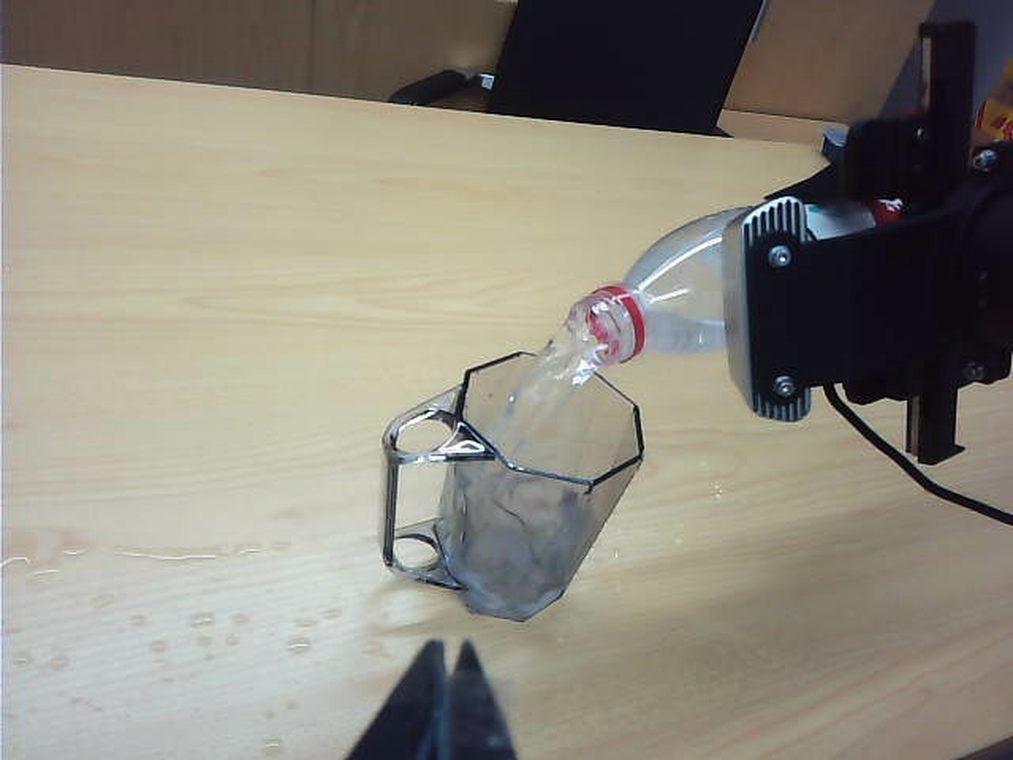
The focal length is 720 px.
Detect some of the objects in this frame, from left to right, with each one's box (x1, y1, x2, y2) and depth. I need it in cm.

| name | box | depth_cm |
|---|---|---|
| clear plastic cup | [381, 353, 644, 621] | 28.8 |
| black office chair | [389, 0, 766, 135] | 140.3 |

